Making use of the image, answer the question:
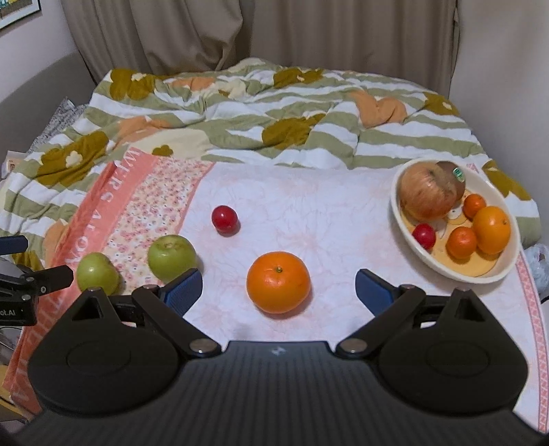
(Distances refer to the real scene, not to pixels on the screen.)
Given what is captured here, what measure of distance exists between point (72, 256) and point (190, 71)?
1.235m

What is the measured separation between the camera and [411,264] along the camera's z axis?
253 millimetres

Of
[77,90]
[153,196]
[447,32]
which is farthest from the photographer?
[77,90]

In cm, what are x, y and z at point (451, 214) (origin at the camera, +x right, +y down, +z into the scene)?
(23.3, 0.5, 28.6)

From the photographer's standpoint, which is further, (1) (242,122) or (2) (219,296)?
(1) (242,122)

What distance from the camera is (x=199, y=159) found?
0.699 metres

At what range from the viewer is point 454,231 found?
9.46 inches

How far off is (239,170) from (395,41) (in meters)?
1.254

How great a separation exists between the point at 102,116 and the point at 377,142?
3.517ft

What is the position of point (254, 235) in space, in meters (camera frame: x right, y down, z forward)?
(-0.026, 0.028, 0.294)

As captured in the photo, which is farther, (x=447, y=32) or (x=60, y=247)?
(x=447, y=32)

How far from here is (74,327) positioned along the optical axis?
0.051m

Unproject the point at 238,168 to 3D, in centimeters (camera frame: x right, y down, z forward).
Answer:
(-6.0, -6.7, 39.6)

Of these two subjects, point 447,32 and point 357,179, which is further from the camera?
point 447,32

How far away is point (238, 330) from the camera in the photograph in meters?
0.222

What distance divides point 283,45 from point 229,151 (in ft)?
2.805

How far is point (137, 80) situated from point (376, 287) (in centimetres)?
114.8

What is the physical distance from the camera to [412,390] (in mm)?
37

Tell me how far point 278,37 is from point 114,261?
1294mm

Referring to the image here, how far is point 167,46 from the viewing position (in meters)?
1.047

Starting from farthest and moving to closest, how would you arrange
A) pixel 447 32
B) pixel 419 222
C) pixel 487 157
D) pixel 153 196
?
1. pixel 447 32
2. pixel 487 157
3. pixel 153 196
4. pixel 419 222

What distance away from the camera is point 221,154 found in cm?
69.7

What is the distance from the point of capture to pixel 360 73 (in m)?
1.086
